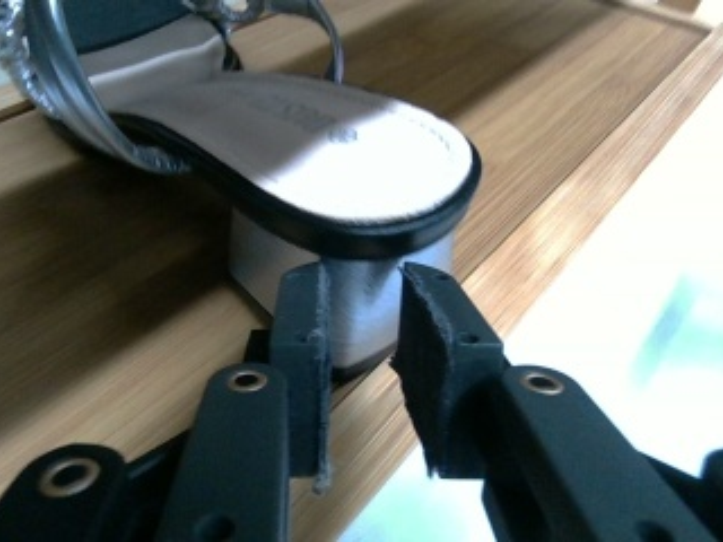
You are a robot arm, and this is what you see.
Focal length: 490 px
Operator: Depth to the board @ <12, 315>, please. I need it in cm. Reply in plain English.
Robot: The range from the camera to the board @ <12, 315> is 13.7 cm.
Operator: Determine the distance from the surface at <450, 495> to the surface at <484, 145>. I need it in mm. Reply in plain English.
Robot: A straight line from the surface at <450, 495> to the surface at <484, 145> would be 148 mm long.
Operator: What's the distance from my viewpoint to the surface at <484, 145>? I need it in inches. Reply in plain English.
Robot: The camera is separated from the surface at <484, 145> by 8.5 in.
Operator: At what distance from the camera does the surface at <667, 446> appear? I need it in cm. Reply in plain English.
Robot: The z-distance from the camera to the surface at <667, 446> is 13.9 cm.
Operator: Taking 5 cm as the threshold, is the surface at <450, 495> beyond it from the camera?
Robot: Yes.
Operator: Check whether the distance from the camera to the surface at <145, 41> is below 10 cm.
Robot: No.
